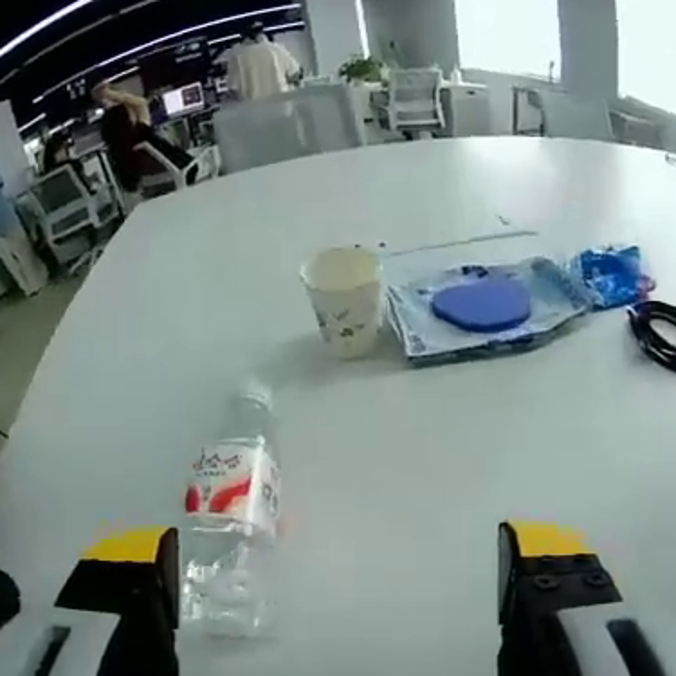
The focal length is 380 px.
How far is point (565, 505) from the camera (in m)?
0.215
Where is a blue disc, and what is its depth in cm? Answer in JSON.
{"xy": [493, 303], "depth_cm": 35.7}
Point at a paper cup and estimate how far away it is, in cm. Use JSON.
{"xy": [345, 303], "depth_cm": 29.3}
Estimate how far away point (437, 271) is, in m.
0.424
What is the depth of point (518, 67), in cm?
247.0
